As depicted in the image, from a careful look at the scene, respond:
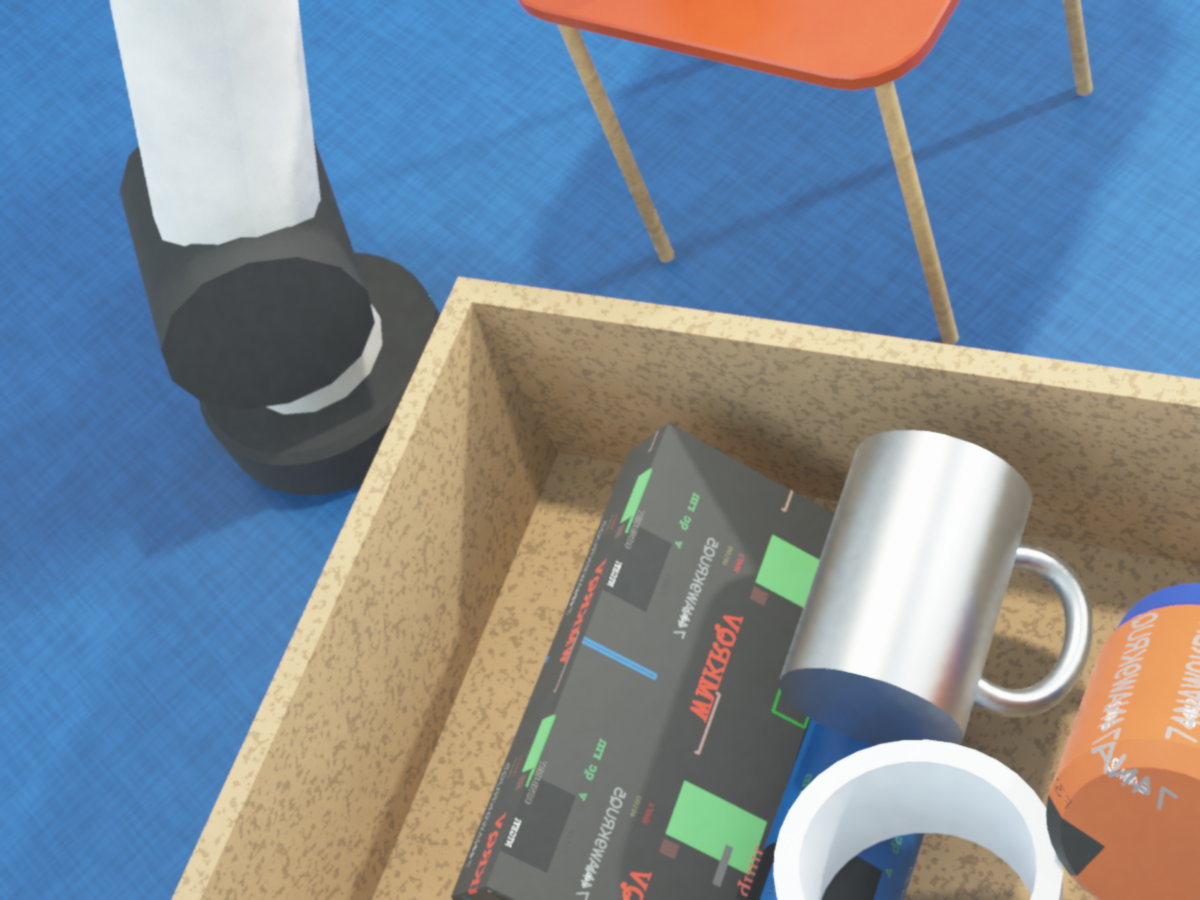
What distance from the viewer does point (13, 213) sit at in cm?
112.5

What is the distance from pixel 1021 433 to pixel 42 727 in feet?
1.507

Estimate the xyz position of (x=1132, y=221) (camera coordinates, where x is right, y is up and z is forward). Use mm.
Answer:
(234, 100, 913)

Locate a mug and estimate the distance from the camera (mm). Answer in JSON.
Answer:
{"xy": [923, 596], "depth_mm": 707}

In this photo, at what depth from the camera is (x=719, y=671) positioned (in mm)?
787

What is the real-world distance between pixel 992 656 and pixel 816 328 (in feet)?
0.497

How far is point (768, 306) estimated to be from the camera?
0.946 metres

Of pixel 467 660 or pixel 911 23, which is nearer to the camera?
pixel 911 23

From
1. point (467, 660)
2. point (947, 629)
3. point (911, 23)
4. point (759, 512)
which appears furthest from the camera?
point (467, 660)

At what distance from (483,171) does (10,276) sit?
10.42 inches

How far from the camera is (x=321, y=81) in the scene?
1.111 meters

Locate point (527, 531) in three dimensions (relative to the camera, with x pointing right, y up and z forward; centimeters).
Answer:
(-3.2, -3.6, 91.5)

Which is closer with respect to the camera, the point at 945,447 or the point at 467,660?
the point at 945,447

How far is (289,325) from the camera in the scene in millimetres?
874

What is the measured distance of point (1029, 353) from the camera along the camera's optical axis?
89.2cm

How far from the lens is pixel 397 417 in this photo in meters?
0.818

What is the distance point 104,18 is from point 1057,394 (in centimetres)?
67.2

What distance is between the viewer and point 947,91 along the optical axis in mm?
983
